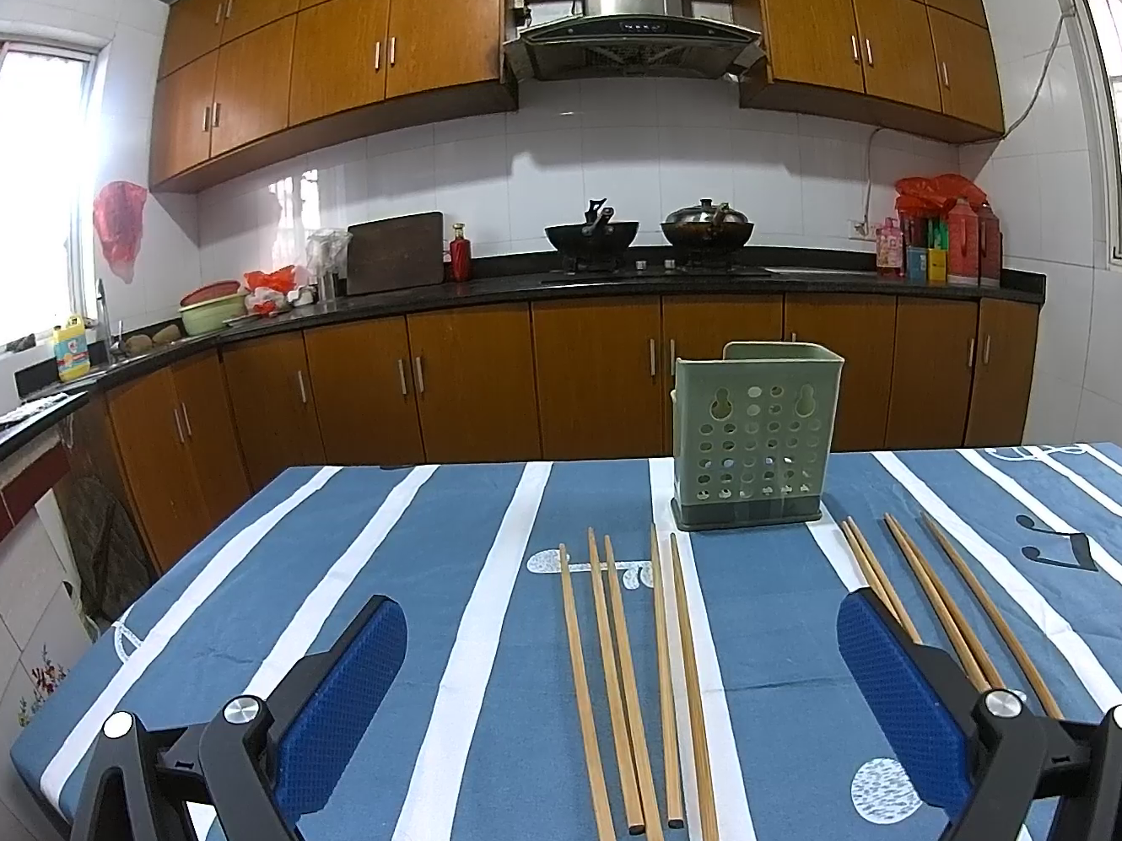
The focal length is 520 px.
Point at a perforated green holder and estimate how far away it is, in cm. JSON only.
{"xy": [752, 415], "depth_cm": 39.2}
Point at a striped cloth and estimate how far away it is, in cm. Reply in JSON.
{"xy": [453, 834], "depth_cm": 17.4}
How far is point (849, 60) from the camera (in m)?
1.374
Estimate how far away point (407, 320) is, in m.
1.433
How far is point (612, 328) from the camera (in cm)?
149.3
